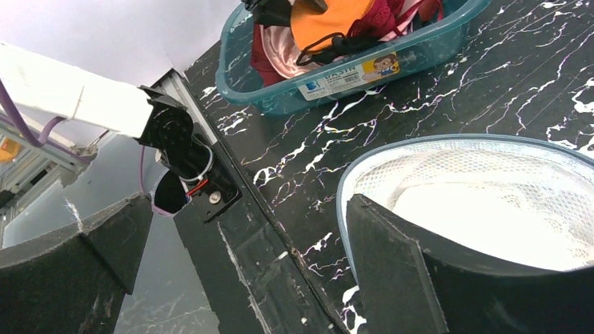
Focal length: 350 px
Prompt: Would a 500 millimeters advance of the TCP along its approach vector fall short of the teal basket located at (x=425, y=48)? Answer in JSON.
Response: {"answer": false}

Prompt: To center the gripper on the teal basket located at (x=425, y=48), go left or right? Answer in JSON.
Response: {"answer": "right"}

